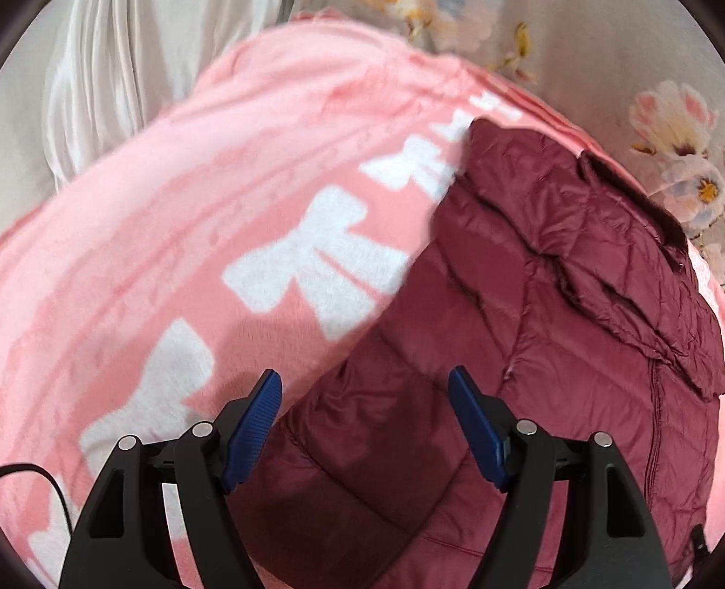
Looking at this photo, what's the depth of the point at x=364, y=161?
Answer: The point at x=364, y=161 appears at a camera distance of 0.232 m.
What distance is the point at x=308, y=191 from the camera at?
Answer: The depth at the point at x=308, y=191 is 0.200 m.
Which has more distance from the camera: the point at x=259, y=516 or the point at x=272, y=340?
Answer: In terms of distance to the camera, between the point at x=272, y=340 and the point at x=259, y=516 the larger belongs to the point at x=272, y=340.
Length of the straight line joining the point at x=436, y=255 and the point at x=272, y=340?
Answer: A straight line from the point at x=436, y=255 to the point at x=272, y=340 would be 0.112 m long.
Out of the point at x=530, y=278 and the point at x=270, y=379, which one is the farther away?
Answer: Of the point at x=530, y=278 and the point at x=270, y=379, the camera is farther from the point at x=530, y=278.
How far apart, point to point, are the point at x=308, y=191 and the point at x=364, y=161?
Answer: The vector from the point at x=308, y=191 to the point at x=364, y=161 has a length of 0.066 m.
